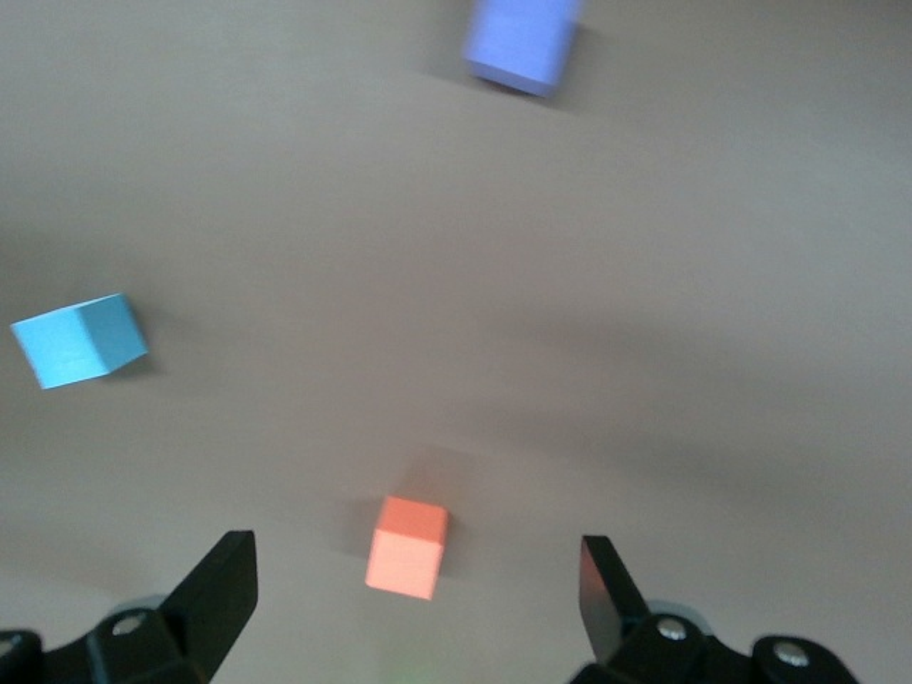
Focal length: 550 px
1. Is the width of the orange block near (406, 546) above 4 inches? (yes/no)
no
2. How far off is the orange block near (406, 546) from whoever took this picture?
~19.6 inches
3. To grasp the sky-blue block near (83, 339), what opening width is needed?
~2.4 inches
